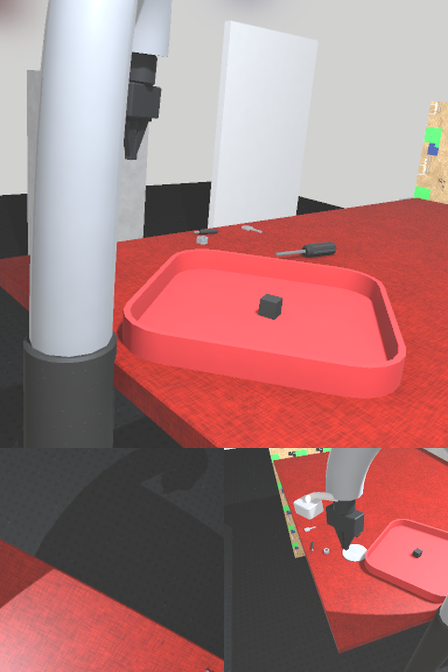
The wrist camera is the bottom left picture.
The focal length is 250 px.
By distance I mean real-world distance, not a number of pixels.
Query: Between the point at (123,458) and the point at (18,571), what's the distance? Round it. Say it as you would aloud.
Result: one hundred fifteen centimetres
Query: Camera distance of the point at (154,459)? Round it. Say it as you would aloud.
Result: one hundred thirty-one centimetres
Query: Seen from the camera, which is farther off, the point at (215,448) or the point at (18,571)?
Result: the point at (215,448)
Query: Judging from the image, how far is the point at (152,504) from the point at (215,448)? Round it. Say it as you would aloud.
Result: sixty-one centimetres
Query: How far is the point at (168,568) from where the picture was taken? Round it. Say it as you would aloud.
Result: one hundred twenty-seven centimetres
Query: Does the point at (152,504) lie beyond 60 centimetres of the camera?
Result: yep
Query: Quick one: depth of the point at (123,458)? Round it. Say it as you would aloud.
Result: one hundred twenty-eight centimetres
